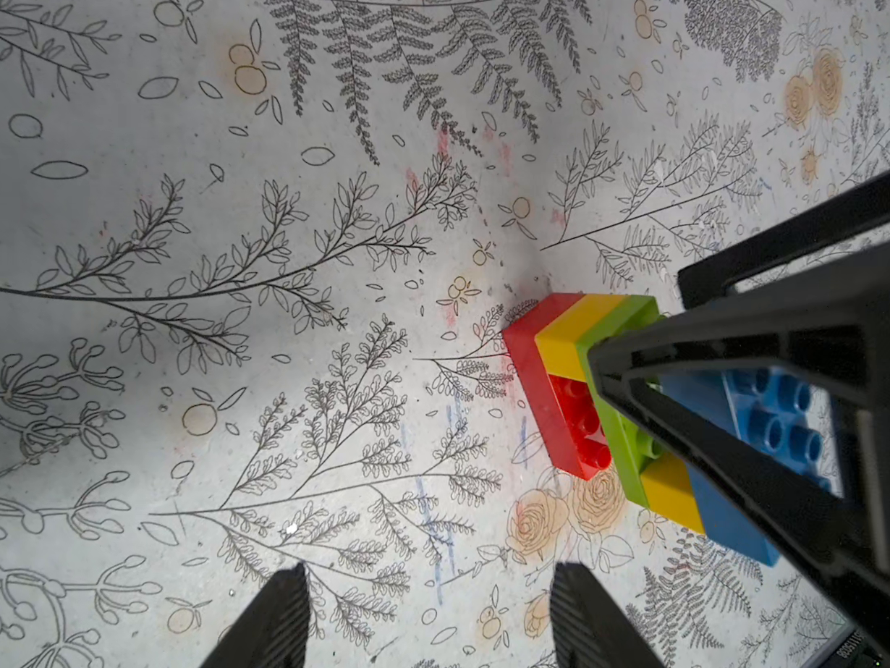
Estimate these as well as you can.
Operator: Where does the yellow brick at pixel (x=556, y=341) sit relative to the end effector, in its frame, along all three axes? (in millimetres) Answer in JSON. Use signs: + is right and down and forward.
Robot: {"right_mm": 46, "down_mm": -3, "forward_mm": 83}
